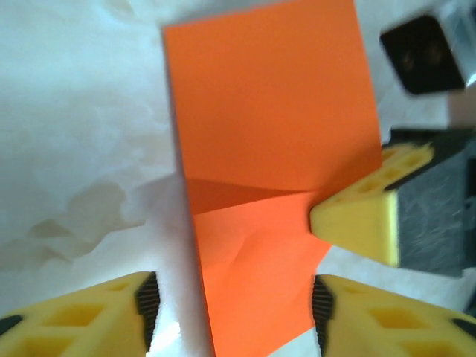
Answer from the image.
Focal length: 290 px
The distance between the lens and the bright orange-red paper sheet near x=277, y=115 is 145 mm.
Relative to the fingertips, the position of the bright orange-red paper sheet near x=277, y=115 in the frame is higher.
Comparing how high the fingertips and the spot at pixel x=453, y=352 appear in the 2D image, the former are higher.
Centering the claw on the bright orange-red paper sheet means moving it 20 mm right and 37 mm up.
